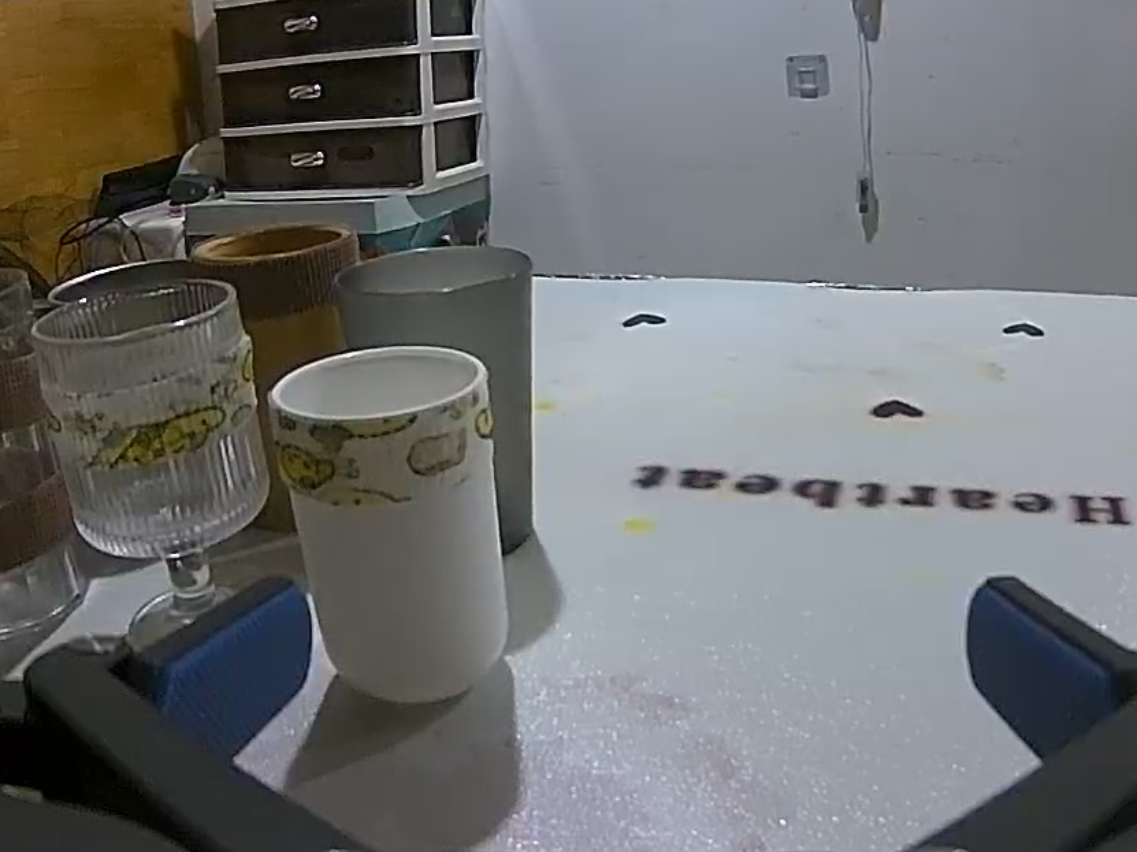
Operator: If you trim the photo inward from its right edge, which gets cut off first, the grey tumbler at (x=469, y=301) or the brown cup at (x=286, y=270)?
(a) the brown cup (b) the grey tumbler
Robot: (b)
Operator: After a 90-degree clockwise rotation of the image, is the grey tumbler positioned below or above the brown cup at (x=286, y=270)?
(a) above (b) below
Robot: (b)
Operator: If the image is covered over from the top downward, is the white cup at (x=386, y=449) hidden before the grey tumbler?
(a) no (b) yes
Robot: (a)
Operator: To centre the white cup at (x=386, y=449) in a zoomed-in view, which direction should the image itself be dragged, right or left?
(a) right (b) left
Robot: (a)
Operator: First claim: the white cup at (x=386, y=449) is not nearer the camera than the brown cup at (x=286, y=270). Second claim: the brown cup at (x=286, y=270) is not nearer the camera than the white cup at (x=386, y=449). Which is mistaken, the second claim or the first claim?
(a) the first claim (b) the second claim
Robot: (a)
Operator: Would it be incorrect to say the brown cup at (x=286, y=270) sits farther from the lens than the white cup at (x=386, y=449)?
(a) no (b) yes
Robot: (a)
